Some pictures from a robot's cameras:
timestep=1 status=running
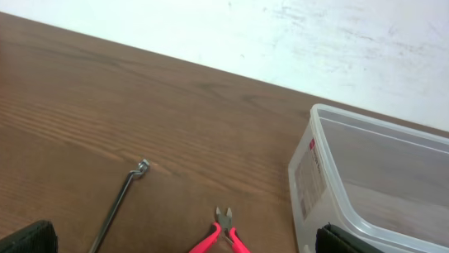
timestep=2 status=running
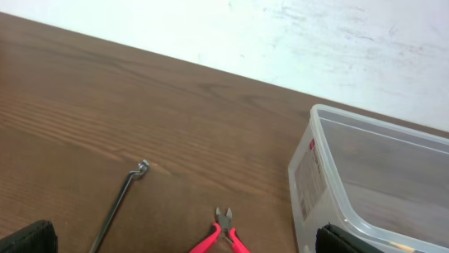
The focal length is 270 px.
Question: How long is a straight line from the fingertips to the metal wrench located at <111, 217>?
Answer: ~19.5 centimetres

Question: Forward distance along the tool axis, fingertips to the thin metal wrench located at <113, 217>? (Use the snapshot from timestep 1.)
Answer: ~14.0 centimetres

